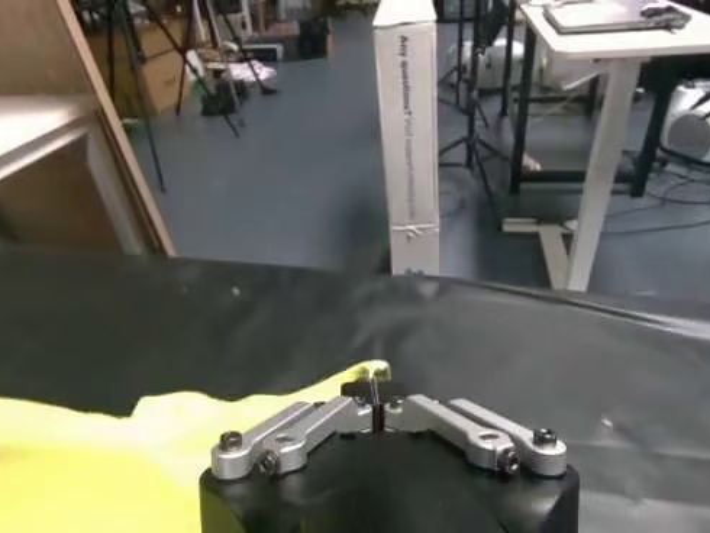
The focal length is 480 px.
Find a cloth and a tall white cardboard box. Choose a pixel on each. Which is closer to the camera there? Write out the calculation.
Cloth: pixel (3, 465), depth ≈ 28.0 cm
Tall white cardboard box: pixel (415, 28), depth ≈ 86.3 cm
Depths: 28.0 < 86.3
Closer: cloth
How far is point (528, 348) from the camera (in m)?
0.328
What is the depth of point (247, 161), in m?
2.783
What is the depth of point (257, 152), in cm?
287.4
